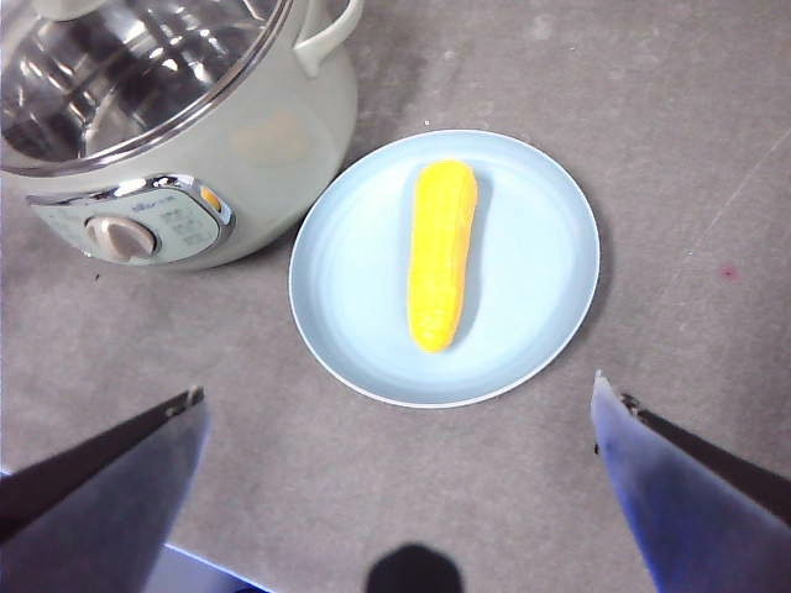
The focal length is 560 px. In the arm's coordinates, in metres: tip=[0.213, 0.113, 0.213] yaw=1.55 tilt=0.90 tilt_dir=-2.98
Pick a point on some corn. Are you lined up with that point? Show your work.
Corn: at (446, 190)
Going straight down, the gripper lands at: (478, 517)
Error right in the image: about -0.006 m
Error up in the image: about 0.190 m
Image right, in the arm's axes = (cos(yaw), sin(yaw)) = (cos(1.55), sin(1.55)) = (0.021, 1.000)
Image up, in the arm's axes = (-sin(yaw), cos(yaw)) = (-1.000, 0.021)
Move = error right * image right + error up * image up = -0.006 * (0.021, 1.000) + 0.190 * (-1.000, 0.021) = (-0.190, -0.002) m
New position = tip + move = (0.213, 0.113) + (-0.190, -0.002) = (0.023, 0.111) m
Distance to move = sqrt((-0.190)^2 + (-0.002)^2) = 0.190 m
Lined up (within 0.02 m)? 0.190 >= 0.02, so no
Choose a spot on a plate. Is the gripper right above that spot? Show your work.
Plate: at (534, 246)
Going straight down, the gripper lands at: (478, 517)
Error right in the image: about 0.047 m
Error up in the image: about 0.164 m
Image right, in the arm's axes = (cos(yaw), sin(yaw)) = (cos(1.55), sin(1.55)) = (0.021, 1.000)
Image up, in the arm's axes = (-sin(yaw), cos(yaw)) = (-1.000, 0.021)
Move = error right * image right + error up * image up = 0.047 * (0.021, 1.000) + 0.164 * (-1.000, 0.021) = (-0.163, 0.050) m
New position = tip + move = (0.213, 0.113) + (-0.163, 0.050) = (0.050, 0.163) m
Distance to move = sqrt((-0.163)^2 + 0.050^2) = 0.170 m
Lined up (within 0.02 m)? 0.170 >= 0.02, so no
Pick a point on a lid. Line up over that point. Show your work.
Lid: at (103, 83)
Going straight down, the gripper lands at: (478, 517)
Error right in the image: about -0.264 m
Error up in the image: about 0.307 m
Image right, in the arm's axes = (cos(yaw), sin(yaw)) = (cos(1.55), sin(1.55)) = (0.021, 1.000)
Image up, in the arm's axes = (-sin(yaw), cos(yaw)) = (-1.000, 0.021)
Move = error right * image right + error up * image up = -0.264 * (0.021, 1.000) + 0.307 * (-1.000, 0.021) = (-0.313, -0.258) m
New position = tip + move = (0.213, 0.113) + (-0.313, -0.258) = (-0.100, -0.145) m
Distance to move = sqrt((-0.313)^2 + (-0.258)^2) = 0.406 m
Lined up already (within 0.02 m)? 0.406 >= 0.02, so no
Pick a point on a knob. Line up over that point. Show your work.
Knob: at (121, 240)
Going straight down, the gripper lands at: (478, 517)
Error right in the image: about -0.200 m
Error up in the image: about 0.150 m
Image right, in the arm's axes = (cos(yaw), sin(yaw)) = (cos(1.55), sin(1.55)) = (0.021, 1.000)
Image up, in the arm's axes = (-sin(yaw), cos(yaw)) = (-1.000, 0.021)
Move = error right * image right + error up * image up = -0.200 * (0.021, 1.000) + 0.150 * (-1.000, 0.021) = (-0.154, -0.197) m
New position = tip + move = (0.213, 0.113) + (-0.154, -0.197) = (0.059, -0.084) m
Distance to move = sqrt((-0.154)^2 + (-0.197)^2) = 0.250 m
Lined up already (within 0.02 m)? 0.250 >= 0.02, so no
